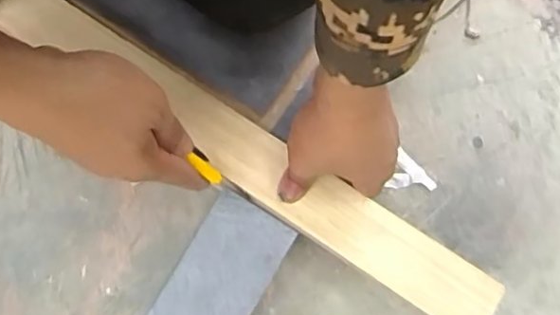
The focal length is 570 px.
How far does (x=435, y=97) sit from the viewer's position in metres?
0.555

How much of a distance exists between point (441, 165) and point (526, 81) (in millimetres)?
125

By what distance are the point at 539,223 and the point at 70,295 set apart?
413 millimetres

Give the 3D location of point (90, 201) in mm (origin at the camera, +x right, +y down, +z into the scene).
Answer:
(-168, 39, 493)

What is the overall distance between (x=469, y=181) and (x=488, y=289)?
12.2cm

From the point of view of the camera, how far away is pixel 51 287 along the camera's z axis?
472mm

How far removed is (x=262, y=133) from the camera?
461mm

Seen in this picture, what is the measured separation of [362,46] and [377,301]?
0.253 meters

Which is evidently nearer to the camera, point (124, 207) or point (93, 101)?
point (93, 101)

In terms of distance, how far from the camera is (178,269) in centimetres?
47.5

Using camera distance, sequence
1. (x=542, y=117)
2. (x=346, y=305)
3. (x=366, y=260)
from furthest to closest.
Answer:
(x=542, y=117)
(x=346, y=305)
(x=366, y=260)

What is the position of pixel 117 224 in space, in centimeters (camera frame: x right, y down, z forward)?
(-14.3, 5.9, 49.1)

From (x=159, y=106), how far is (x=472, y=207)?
296mm

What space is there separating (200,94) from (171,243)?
0.434ft

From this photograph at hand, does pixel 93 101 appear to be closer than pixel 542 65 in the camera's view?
Yes

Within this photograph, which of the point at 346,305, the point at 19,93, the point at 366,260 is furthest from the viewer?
the point at 346,305

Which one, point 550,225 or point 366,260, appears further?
point 550,225

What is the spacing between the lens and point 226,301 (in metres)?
0.467

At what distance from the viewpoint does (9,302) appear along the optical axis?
1.527 feet

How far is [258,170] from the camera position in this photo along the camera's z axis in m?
0.453

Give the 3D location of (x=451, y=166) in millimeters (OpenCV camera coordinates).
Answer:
(155, 8, 539)

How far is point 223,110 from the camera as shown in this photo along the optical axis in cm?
46.7

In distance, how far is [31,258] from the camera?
47.7 centimetres
